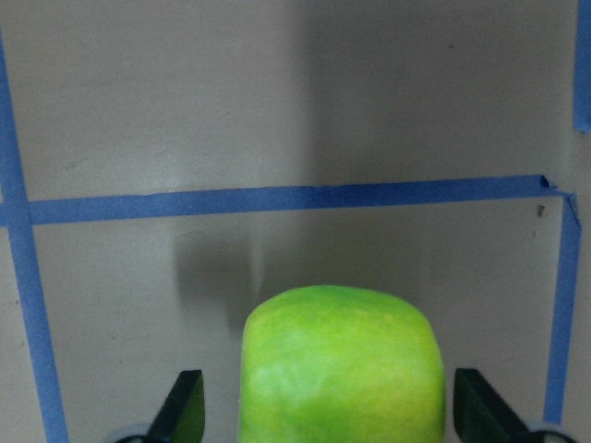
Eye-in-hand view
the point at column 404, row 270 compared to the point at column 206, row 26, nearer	The point at column 206, row 26.
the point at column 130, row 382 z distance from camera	7.6 inches.
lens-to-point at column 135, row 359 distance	7.5 inches.
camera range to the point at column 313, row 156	7.0 inches.
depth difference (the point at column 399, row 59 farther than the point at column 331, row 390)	1.9 inches.
